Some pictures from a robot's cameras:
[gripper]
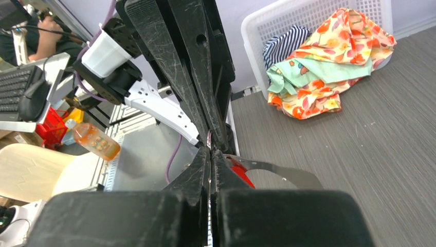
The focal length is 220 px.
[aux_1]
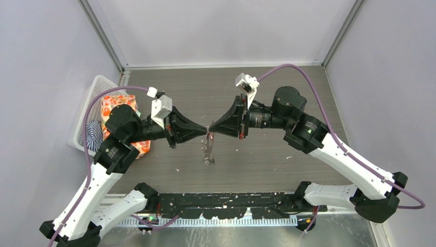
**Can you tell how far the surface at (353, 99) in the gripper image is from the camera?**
It's roughly 0.580 metres from the lens.

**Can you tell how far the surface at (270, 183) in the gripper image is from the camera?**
About 0.543 metres from the camera.

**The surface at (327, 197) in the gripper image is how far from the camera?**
It's about 0.034 metres away.

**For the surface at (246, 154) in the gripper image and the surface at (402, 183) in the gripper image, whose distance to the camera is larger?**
The surface at (246, 154) in the gripper image, by depth.

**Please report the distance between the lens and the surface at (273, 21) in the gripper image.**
Approximately 0.603 metres.

